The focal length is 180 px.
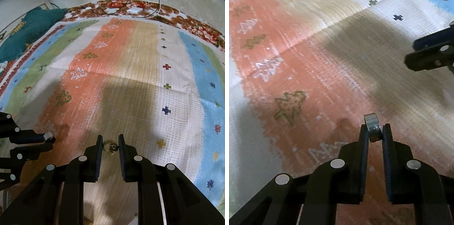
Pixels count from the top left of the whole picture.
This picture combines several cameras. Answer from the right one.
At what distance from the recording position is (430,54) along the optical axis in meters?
0.118

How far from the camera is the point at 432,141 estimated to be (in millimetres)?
152

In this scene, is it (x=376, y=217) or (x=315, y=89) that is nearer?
(x=376, y=217)

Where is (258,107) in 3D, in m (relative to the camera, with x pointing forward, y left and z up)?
(0.187, 0.095, 0.003)

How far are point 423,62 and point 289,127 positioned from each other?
0.455ft

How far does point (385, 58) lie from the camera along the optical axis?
198 mm

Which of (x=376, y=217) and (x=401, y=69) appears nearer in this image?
(x=376, y=217)

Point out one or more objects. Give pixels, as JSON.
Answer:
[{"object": "silver band ring", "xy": [372, 124]}]

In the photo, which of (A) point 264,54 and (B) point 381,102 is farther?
(A) point 264,54

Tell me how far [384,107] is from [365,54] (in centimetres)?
7.2

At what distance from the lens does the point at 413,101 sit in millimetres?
171

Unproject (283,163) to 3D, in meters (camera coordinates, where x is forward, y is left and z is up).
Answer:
(0.159, 0.056, -0.049)

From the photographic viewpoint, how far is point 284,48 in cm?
21.9

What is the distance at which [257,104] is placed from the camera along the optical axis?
0.189m

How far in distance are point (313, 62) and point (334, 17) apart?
89 mm

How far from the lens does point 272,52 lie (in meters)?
0.219

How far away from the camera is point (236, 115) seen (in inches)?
7.29

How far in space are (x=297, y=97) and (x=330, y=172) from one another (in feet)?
0.423
